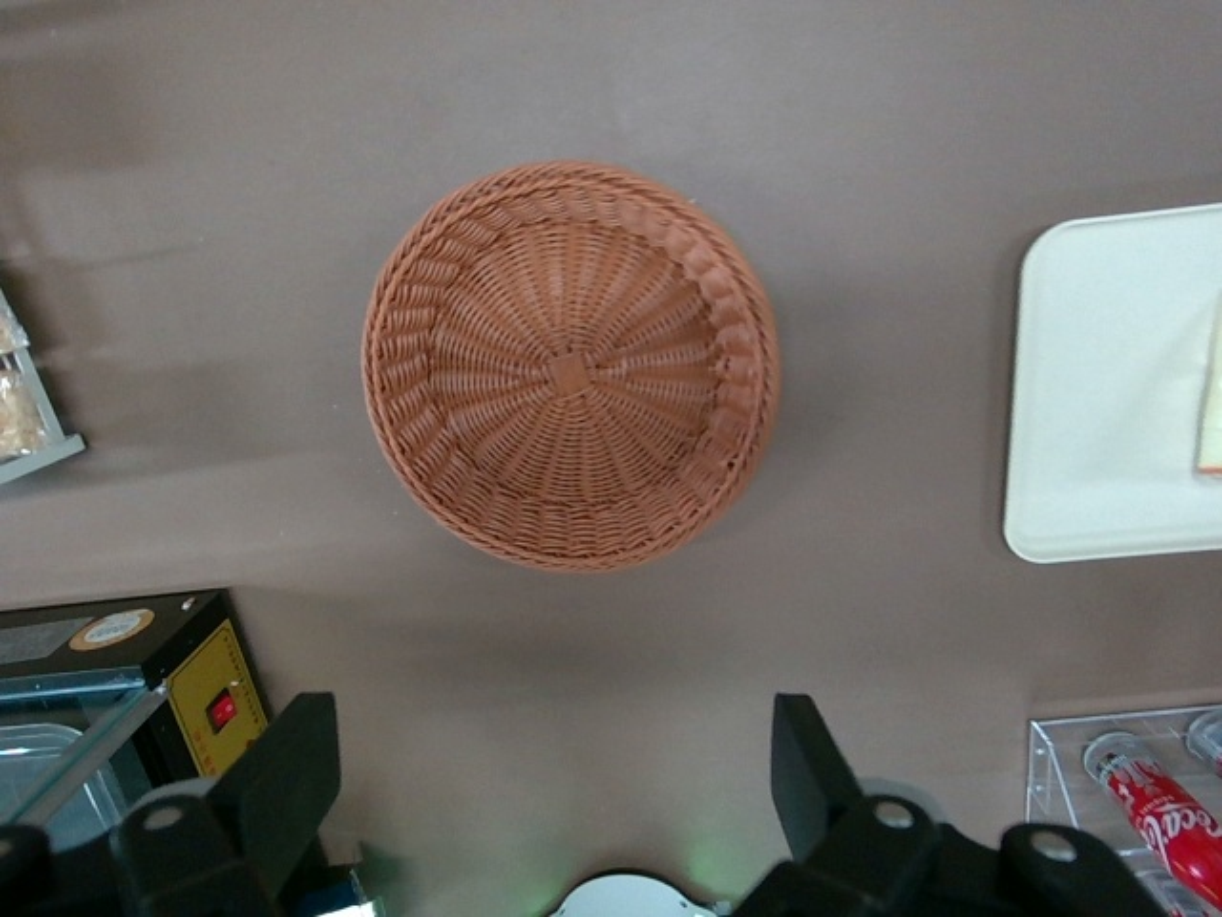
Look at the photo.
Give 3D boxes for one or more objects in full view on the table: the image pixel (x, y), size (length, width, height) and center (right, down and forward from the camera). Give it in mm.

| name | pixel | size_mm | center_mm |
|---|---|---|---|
| brown wicker basket | [568, 365] | [282, 282, 60] | [-28, -60, 544] |

